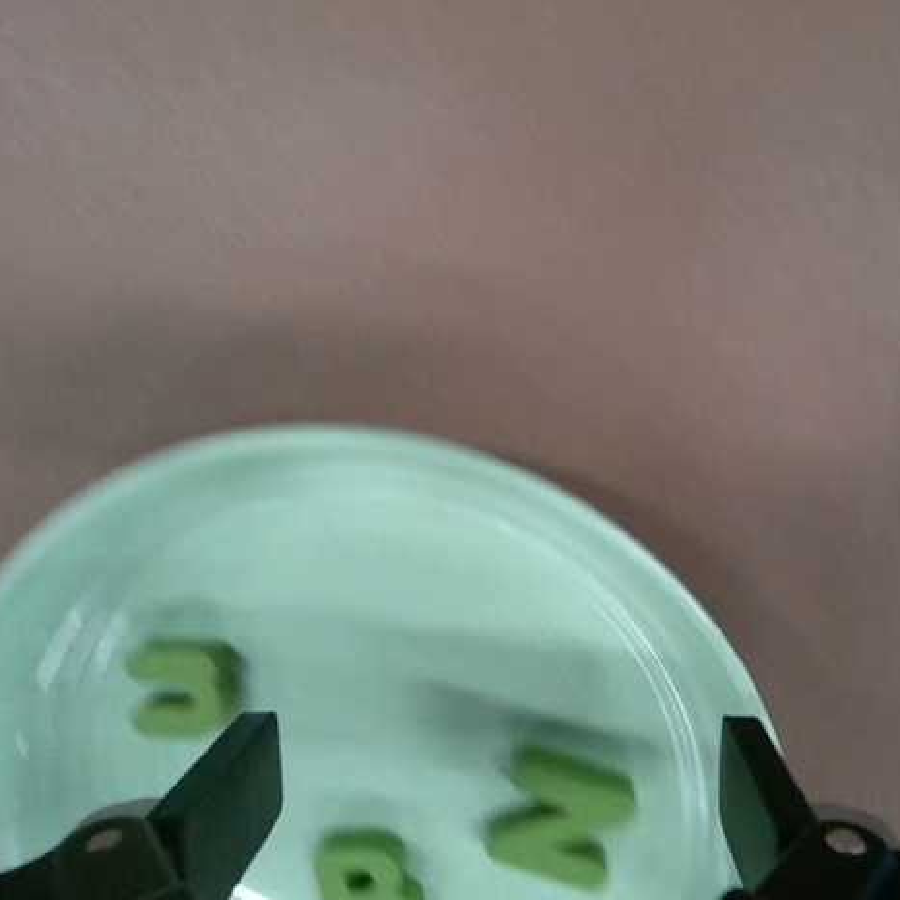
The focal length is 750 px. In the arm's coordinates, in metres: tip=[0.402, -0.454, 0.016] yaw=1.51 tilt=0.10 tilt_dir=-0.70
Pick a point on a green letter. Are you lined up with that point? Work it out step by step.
Green letter: pixel (547, 838)
Going straight down, the gripper lands at: (509, 717)
Error right in the image ≈ 0.009 m
Error up in the image ≈ -0.030 m
Image right, in the arm's axes = (cos(yaw), sin(yaw)) = (cos(1.51), sin(1.51)) = (0.061, 0.998)
Image up, in the arm's axes = (-sin(yaw), cos(yaw)) = (-0.998, 0.061)
Move = error right · image right + error up · image up = 0.009 · (0.061, 0.998) + (-0.030) · (-0.998, 0.061) = (0.030, 0.007) m
Goal = tip + move = (0.402, -0.454) + (0.030, 0.007) = (0.432, -0.447) m
Length of the move = √(0.030² + 0.007²) = 0.031 m
Lined up (within 0.02 m)? 0.031 ≥ 0.02, so no
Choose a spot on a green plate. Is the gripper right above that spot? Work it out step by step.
Green plate: pixel (435, 615)
Going straight down, the gripper lands at: (509, 717)
Error right in the image ≈ -0.017 m
Error up in the image ≈ 0.026 m
Image right, in the arm's axes = (cos(yaw), sin(yaw)) = (cos(1.51), sin(1.51)) = (0.061, 0.998)
Image up, in the arm's axes = (-sin(yaw), cos(yaw)) = (-0.998, 0.061)
Move = error right · image right + error up · image up = -0.017 · (0.061, 0.998) + 0.026 · (-0.998, 0.061) = (-0.027, -0.015) m
Goal = tip + move = (0.402, -0.454) + (-0.027, -0.015) = (0.375, -0.469) m
Length of the move = √((-0.027)² + (-0.015)²) = 0.031 m
Lined up (within 0.02 m)? 0.031 ≥ 0.02, so no
